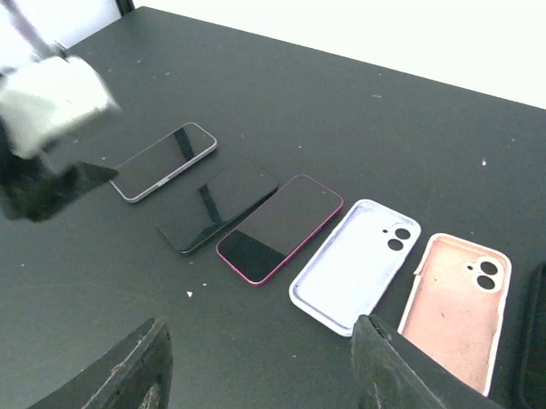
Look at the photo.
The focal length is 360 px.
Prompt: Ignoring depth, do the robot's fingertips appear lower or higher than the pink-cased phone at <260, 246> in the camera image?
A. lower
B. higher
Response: A

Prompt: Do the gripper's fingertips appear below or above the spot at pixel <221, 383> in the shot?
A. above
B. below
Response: A

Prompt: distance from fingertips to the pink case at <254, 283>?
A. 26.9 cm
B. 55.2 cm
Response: A

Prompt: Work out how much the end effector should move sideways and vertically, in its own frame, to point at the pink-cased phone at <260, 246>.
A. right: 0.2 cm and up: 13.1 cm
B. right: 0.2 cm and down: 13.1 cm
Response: B

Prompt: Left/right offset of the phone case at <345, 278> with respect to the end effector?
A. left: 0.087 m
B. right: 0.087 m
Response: B

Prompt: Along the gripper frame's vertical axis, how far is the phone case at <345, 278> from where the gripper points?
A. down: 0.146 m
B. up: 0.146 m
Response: A

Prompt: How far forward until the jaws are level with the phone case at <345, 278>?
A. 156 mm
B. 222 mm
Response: B

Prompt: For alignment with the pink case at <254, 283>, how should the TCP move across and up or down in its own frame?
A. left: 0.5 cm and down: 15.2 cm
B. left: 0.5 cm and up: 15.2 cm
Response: A

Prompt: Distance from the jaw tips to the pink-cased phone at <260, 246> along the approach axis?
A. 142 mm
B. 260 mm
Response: B

